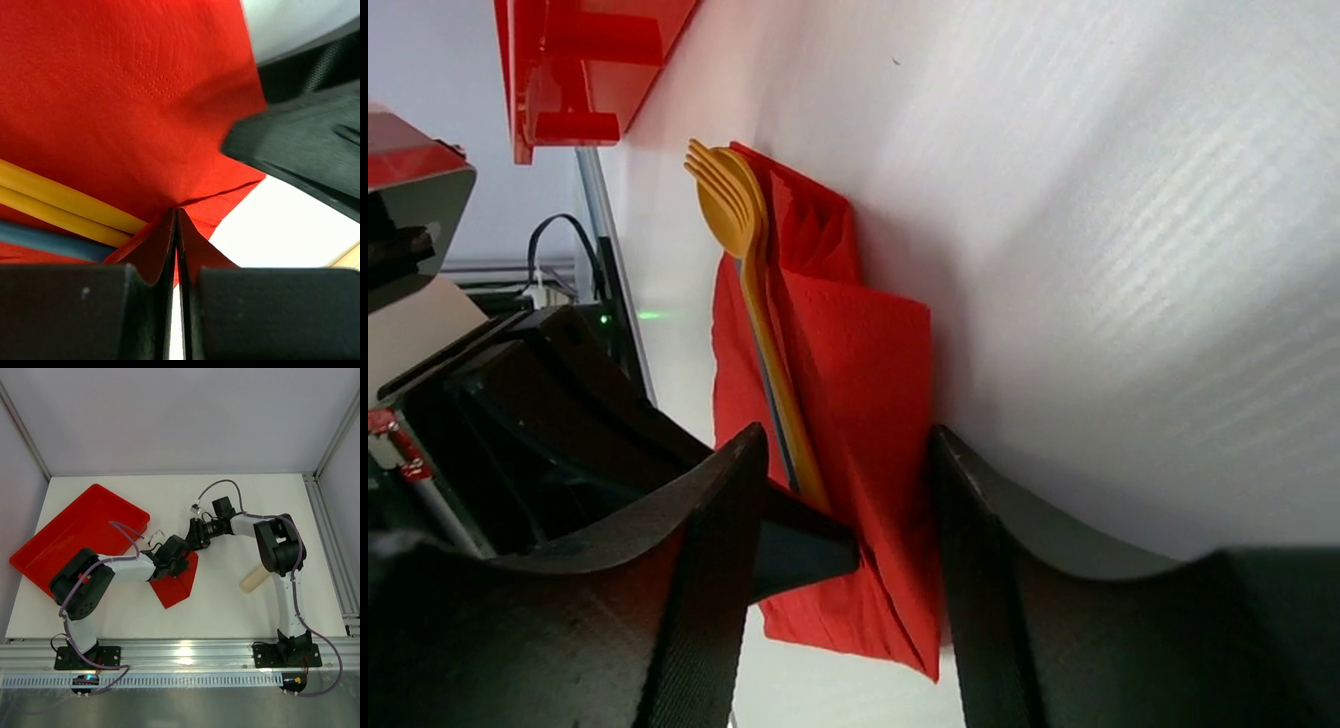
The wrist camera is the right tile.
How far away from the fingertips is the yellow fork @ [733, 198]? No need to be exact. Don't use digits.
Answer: Thirteen centimetres.
